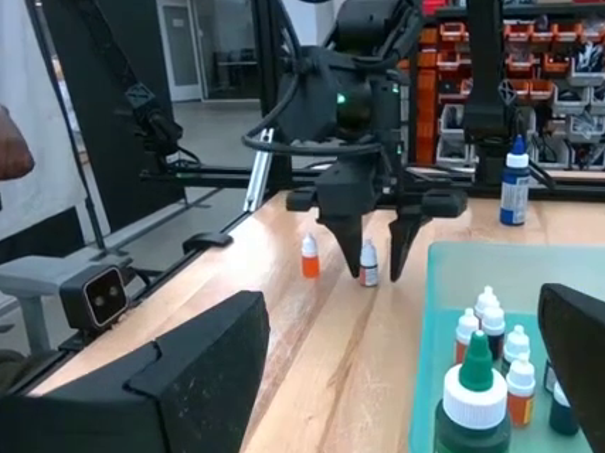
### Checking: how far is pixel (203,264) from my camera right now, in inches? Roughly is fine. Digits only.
22

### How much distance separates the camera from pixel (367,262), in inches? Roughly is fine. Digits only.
19

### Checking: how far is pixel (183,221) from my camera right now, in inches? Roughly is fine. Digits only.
122

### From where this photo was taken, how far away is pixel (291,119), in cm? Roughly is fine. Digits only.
38

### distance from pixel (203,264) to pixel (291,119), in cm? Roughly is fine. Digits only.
24

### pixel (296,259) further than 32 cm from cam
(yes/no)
Yes.

